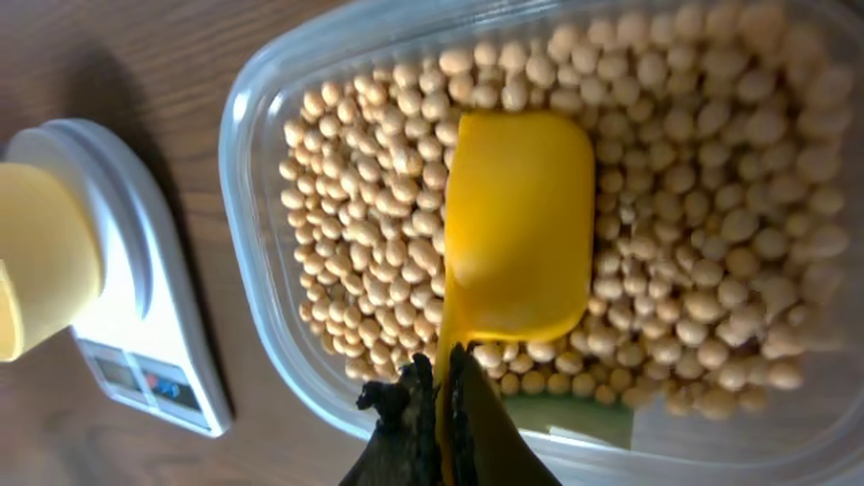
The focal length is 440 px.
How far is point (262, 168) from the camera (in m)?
0.13
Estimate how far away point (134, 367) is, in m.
0.32
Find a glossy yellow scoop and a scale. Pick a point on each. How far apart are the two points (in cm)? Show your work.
Glossy yellow scoop: pixel (520, 186), depth: about 10.2 cm
Scale: pixel (137, 330), depth: about 29.3 cm
Offset in the image plane: about 23.0 cm
Depth offset = 29.3 - 10.2 = 19.1 cm
Total distance = sqrt(offset in the image plane^2 + depth offset^2) = sqrt(23.0^2 + 19.1^2) = 29.9 cm
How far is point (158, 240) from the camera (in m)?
0.26
